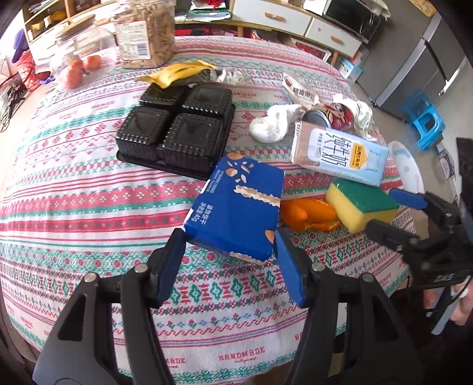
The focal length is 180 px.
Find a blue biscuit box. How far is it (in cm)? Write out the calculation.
Pixel: (232, 218)
Edges: (199, 194), (277, 218)
Size in the image = √((277 − 199)² + (218 − 194)²) = 82 px
Physical size ≈ 5.6 cm
Depth = focal length × physical size ÷ size in the image = 180 × 5.6 ÷ 82 = 12.3 cm
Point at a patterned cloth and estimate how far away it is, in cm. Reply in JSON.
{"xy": [79, 210], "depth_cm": 14.0}
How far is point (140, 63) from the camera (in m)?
0.226
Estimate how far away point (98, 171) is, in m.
0.160
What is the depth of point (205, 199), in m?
0.121
